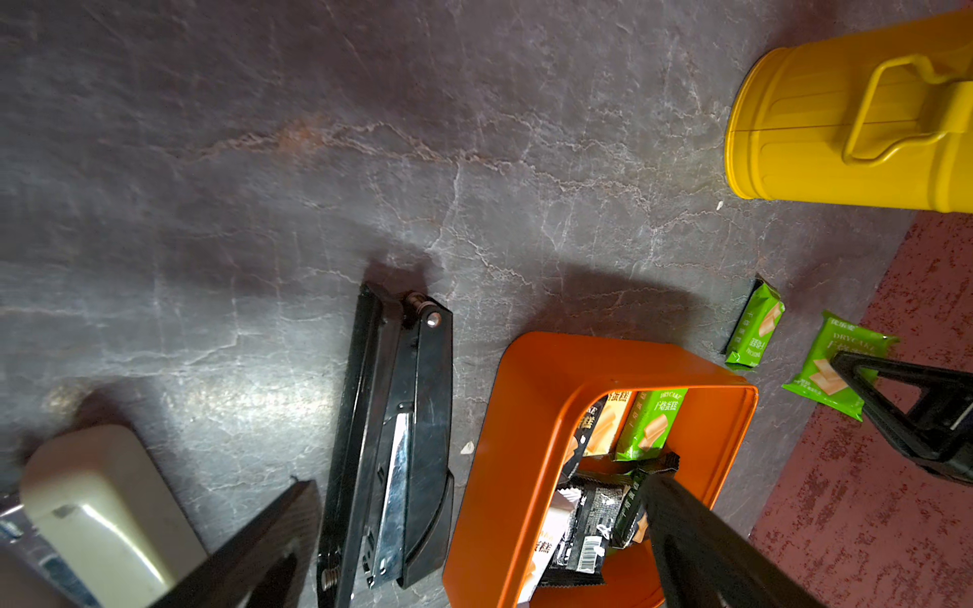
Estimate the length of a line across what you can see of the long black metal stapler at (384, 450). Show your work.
Actual size ≈ 5.1 cm
Edge pixels: (337, 444), (447, 460)
Size in the image = sqrt((447 - 337)^2 + (460 - 444)^2) = 111 px
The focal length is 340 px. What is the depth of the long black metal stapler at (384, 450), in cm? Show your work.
Distance from the camera = focal length * actual size / size in the image = 340 * 5.1 / 111 = 15.6 cm
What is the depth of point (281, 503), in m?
0.082
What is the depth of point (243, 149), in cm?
11.5
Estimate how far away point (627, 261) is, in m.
0.222
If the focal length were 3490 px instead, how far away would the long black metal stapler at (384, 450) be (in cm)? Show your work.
Distance from the camera = focal length * actual size / size in the image = 3490 * 5.1 / 111 = 160.4 cm
